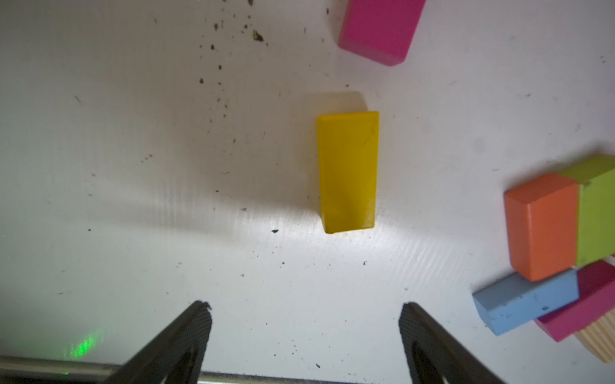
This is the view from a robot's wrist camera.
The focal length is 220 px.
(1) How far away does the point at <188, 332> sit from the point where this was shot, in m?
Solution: Looks like 0.078 meters.
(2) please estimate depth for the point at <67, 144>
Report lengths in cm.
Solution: Maybe 10.6 centimeters.
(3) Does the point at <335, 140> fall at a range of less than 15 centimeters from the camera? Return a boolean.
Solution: true
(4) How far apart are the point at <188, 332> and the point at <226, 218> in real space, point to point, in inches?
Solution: I'd say 2.3 inches.
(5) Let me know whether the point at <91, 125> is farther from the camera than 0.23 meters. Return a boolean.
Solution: false
